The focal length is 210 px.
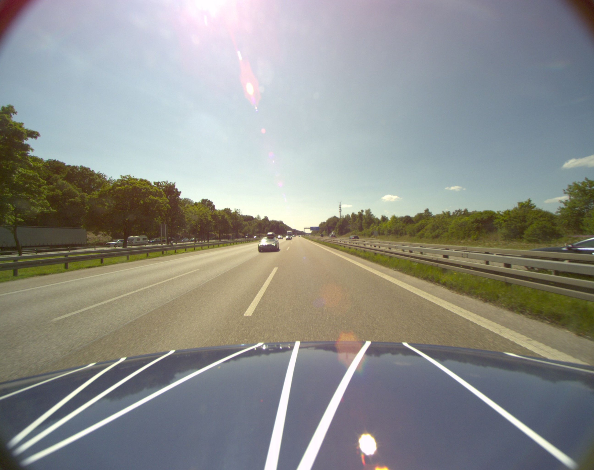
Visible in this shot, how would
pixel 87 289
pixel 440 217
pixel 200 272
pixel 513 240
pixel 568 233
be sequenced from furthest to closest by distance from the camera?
pixel 440 217
pixel 513 240
pixel 568 233
pixel 200 272
pixel 87 289

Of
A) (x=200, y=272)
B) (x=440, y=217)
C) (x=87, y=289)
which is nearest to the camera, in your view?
(x=87, y=289)

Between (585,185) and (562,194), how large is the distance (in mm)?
2563

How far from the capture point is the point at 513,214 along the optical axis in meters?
31.9

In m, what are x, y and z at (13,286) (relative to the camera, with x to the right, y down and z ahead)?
(-10.81, 1.88, 7.93)

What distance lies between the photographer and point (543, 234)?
1081 inches

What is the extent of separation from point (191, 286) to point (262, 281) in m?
2.38

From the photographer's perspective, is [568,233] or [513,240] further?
[513,240]

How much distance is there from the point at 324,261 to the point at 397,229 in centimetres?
6243

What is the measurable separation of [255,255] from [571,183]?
125 feet

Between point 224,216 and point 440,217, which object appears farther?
point 224,216

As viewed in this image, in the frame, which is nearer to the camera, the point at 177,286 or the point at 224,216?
the point at 177,286

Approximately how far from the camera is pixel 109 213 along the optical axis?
31146 millimetres

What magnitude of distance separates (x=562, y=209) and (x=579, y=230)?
2.95 m

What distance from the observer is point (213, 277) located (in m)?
8.70

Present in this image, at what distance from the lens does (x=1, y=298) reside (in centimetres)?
636

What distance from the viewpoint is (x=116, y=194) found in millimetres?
29670

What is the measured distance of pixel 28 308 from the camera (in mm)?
5252

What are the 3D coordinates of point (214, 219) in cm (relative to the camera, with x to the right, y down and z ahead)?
(-2315, -480, 5773)

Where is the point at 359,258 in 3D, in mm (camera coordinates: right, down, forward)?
(3871, 1327, 13177)

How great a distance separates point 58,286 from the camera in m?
7.73

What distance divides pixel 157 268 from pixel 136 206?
24.3 meters

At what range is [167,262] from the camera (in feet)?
48.1
